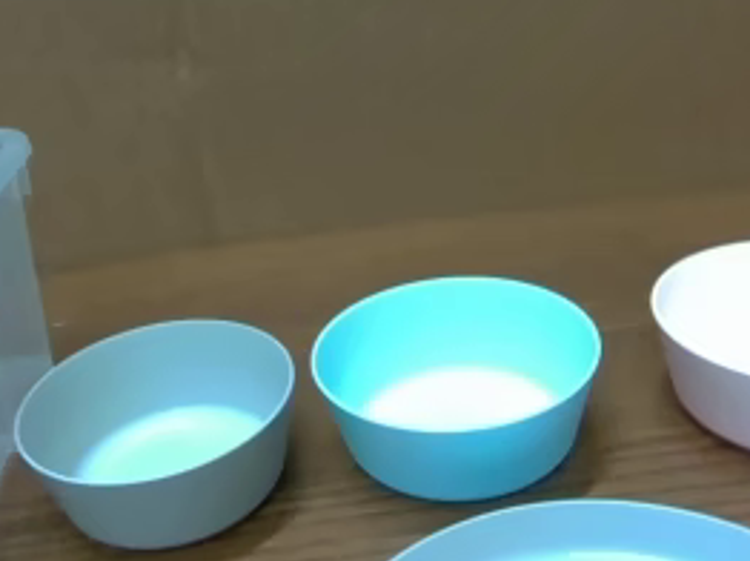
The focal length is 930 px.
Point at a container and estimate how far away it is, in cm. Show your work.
Location: (153, 422)
Opposite edges: (40, 476), (290, 393)
Size in pixels = √((290 − 40)² + (476 − 393)²) = 263 px
Physical size ≈ 11.4 cm
Depth = focal length × physical size ÷ size in pixels = 930 × 11.4 ÷ 263 = 40.3 cm
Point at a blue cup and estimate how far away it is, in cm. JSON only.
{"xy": [456, 362], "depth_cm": 44.0}
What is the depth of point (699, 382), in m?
0.368
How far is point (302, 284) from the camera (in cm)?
56.5
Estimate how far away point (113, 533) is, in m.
0.364
